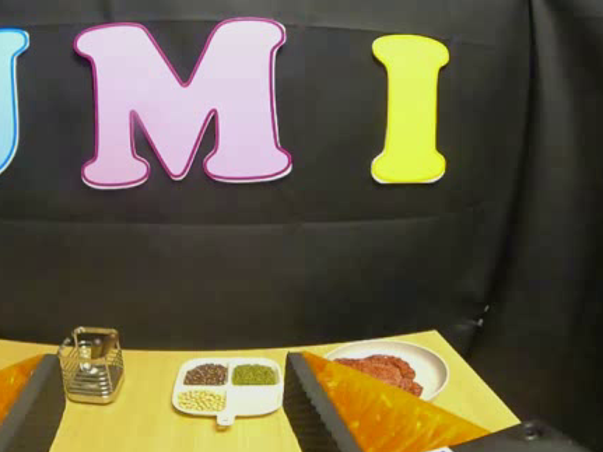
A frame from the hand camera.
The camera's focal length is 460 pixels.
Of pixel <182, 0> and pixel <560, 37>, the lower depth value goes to pixel <182, 0>.
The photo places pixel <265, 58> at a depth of 71.6 cm.
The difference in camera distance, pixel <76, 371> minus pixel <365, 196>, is -24.9 cm.
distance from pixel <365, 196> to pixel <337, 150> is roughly 11.0 cm
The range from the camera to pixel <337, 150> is 79.2 cm.
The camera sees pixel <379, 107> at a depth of 79.3 cm.
